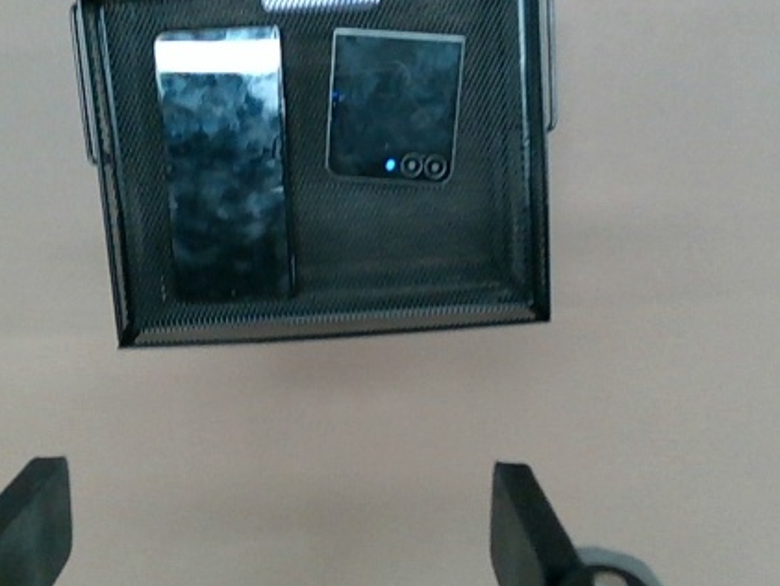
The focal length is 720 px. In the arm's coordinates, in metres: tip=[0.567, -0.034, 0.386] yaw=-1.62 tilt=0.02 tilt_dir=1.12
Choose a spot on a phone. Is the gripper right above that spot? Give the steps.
Phone: pixel (221, 91)
Spot straight below the gripper: (326, 239)
Error right in the image ≈ -0.055 m
Error up in the image ≈ 0.104 m
Image right, in the arm's axes = (cos(yaw), sin(yaw)) = (cos(-1.62), sin(-1.62)) = (-0.049, -0.999)
Image up, in the arm's axes = (-sin(yaw), cos(yaw)) = (0.999, -0.049)
Move = error right · image right + error up · image up = -0.055 · (-0.049, -0.999) + 0.104 · (0.999, -0.049) = (0.107, 0.050) m
New position = tip + move = (0.567, -0.034) + (0.107, 0.050) = (0.674, 0.016) m
Length of the move = √(0.107² + 0.050²) = 0.118 m
Lined up (within 0.02 m)? 0.118 ≥ 0.02, so no
